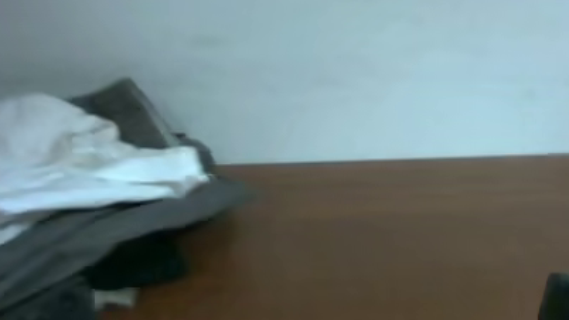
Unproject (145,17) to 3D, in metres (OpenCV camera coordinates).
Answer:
(-0.169, -0.174, 0.566)

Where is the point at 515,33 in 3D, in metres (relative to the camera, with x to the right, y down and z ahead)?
(0.319, -0.174, 0.599)

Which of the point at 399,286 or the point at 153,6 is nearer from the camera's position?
the point at 399,286

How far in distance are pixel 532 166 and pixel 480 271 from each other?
0.288 metres

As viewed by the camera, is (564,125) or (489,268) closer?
(489,268)

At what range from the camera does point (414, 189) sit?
1.907 ft

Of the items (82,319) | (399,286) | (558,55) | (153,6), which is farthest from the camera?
(558,55)

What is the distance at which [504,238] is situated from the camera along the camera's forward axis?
1.571ft

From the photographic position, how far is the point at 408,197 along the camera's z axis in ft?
1.844

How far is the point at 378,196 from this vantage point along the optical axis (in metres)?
0.567

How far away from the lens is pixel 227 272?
43.9 centimetres

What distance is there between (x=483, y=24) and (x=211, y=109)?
15.07 inches

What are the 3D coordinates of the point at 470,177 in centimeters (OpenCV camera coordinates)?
(25.4, 2.4, 60.9)

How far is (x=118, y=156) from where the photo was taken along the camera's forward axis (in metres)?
0.457

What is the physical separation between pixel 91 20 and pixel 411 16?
399 mm

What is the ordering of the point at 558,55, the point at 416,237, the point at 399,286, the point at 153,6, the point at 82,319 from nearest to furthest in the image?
the point at 82,319, the point at 399,286, the point at 416,237, the point at 153,6, the point at 558,55

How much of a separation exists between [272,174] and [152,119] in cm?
17.2

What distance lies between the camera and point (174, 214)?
404 mm

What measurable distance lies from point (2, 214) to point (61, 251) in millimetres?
47

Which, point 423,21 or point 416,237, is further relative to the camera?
point 423,21

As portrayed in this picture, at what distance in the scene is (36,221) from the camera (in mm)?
355

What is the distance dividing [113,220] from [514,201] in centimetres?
45.1

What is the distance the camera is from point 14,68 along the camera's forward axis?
0.582 meters
